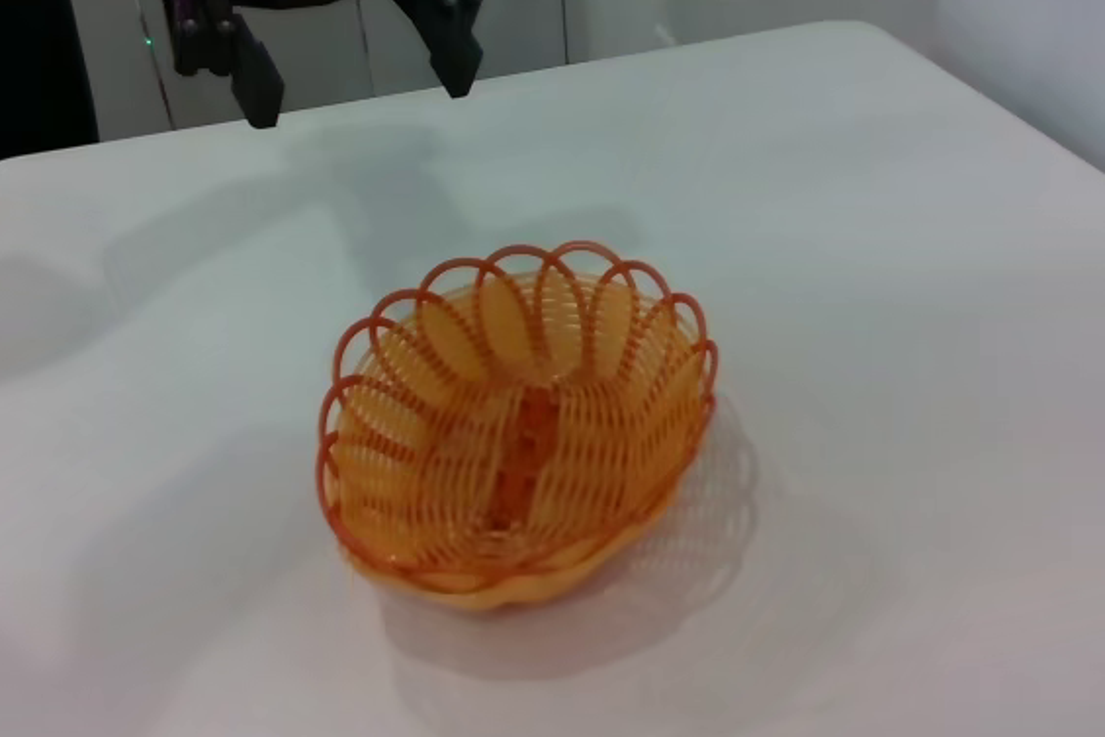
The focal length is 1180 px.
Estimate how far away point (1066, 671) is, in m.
0.377
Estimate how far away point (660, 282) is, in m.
0.545
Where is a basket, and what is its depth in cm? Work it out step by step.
Position in the image: (511, 433)
Edges: (319, 426), (707, 426)
Size in pixels = 707 - 319 = 388 px
Physical size: about 16.1 cm
Distance from the camera = focal length * physical size / size in pixels = 1180 * 16.1 / 388 = 49.0 cm
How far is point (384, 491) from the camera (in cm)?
45.1
